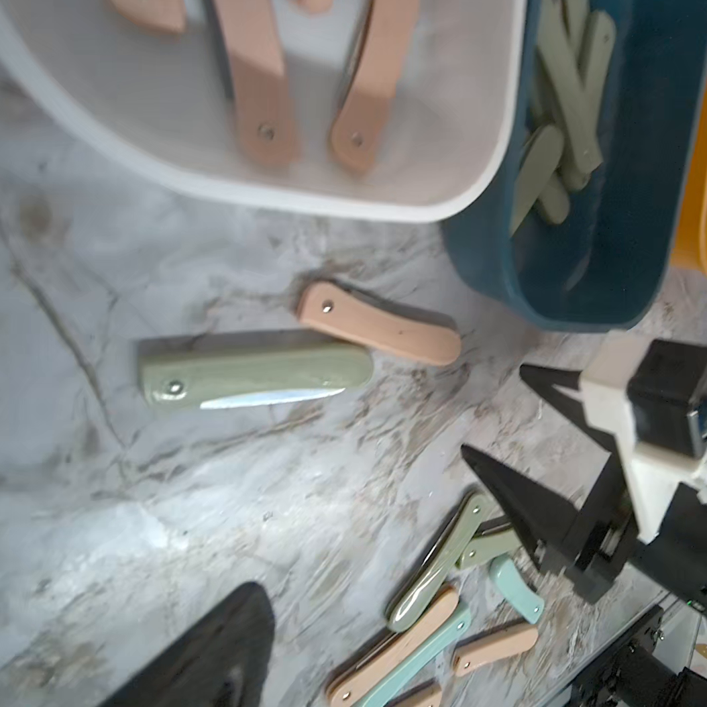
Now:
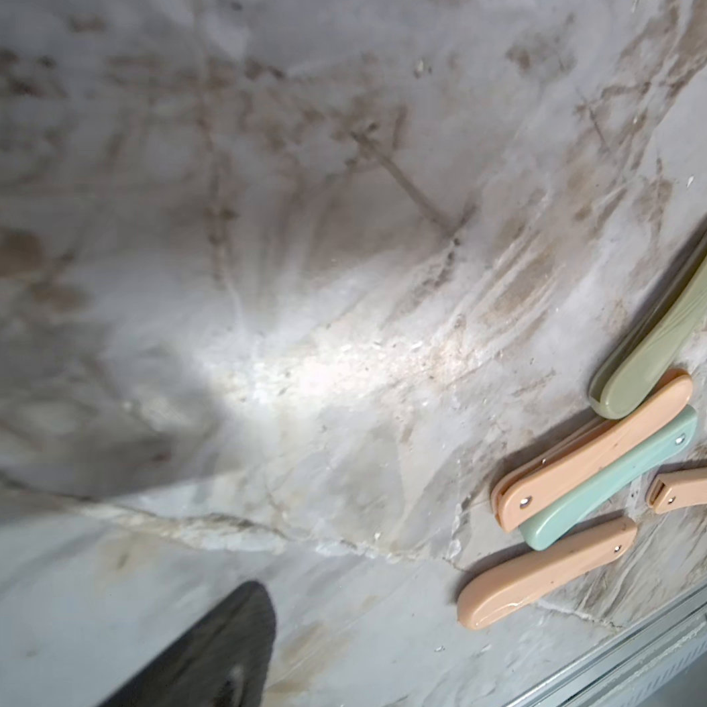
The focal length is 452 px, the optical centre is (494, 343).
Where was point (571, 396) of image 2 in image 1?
[375, 621]
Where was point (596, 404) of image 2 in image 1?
[389, 623]
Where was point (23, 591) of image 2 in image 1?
out of view
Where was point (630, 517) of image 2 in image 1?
[439, 683]
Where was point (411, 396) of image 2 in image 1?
hidden
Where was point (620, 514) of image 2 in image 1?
[430, 683]
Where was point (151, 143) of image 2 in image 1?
[146, 590]
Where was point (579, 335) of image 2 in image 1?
[374, 588]
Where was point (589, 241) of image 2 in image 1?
[371, 543]
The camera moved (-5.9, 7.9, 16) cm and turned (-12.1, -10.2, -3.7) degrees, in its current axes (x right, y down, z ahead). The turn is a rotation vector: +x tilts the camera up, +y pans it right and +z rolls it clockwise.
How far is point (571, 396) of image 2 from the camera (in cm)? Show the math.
Match in image 1: (375, 621)
Lens distortion: small, but non-square pixels can throw off triangulation
Estimated depth ≈ 17.1 cm
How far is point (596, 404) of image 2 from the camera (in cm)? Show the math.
Match in image 1: (389, 623)
Lens distortion: small, but non-square pixels can throw off triangulation
Estimated depth ≈ 17.0 cm
